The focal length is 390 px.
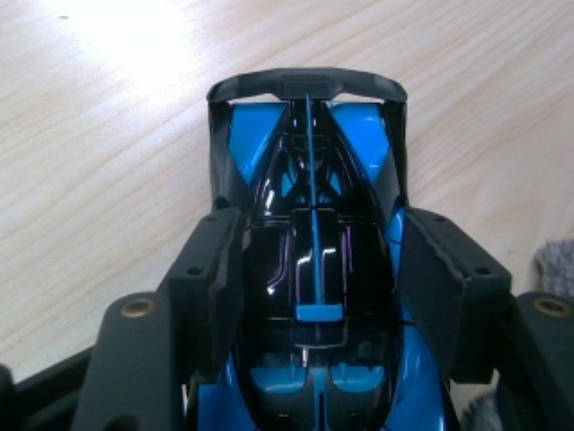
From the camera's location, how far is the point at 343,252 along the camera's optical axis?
0.094 m

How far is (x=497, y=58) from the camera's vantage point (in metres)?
0.197

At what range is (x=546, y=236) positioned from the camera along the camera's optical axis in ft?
0.484

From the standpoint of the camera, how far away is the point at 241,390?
84 millimetres

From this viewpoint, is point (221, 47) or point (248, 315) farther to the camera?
point (221, 47)

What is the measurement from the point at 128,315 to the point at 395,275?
61 millimetres

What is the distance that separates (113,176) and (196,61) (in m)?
0.074

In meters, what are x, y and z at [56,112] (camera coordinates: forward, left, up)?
(0.172, 0.103, 0.046)

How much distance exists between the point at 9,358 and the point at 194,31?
16.7cm

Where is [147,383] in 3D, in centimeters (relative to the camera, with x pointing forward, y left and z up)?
(5.1, 1.8, -2.2)

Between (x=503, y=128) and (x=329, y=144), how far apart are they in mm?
106

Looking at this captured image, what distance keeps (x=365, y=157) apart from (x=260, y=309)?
54mm

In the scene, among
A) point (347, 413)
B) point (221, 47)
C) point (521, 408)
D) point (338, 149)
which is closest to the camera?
point (521, 408)

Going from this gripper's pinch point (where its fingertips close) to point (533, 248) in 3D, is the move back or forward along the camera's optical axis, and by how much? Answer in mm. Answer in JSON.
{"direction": "forward", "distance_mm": 31}

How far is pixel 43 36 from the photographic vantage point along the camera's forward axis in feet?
0.648

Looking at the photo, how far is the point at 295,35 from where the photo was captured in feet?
0.663

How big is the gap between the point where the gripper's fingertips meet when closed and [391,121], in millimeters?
45

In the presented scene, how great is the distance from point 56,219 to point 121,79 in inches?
3.00

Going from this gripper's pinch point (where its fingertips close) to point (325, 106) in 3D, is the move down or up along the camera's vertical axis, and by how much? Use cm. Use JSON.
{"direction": "up", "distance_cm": 4.2}

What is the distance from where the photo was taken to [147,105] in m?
0.176

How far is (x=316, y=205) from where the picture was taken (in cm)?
10.0

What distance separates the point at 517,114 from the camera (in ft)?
0.585

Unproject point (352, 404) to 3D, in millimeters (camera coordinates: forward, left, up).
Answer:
(82, -14, -40)

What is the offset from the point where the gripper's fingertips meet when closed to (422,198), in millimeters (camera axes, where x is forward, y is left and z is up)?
(41, -44, 14)

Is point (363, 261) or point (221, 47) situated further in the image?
point (221, 47)

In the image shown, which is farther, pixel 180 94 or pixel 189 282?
pixel 180 94

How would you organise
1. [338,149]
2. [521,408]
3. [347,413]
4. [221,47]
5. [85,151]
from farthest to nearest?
1. [221,47]
2. [85,151]
3. [338,149]
4. [347,413]
5. [521,408]
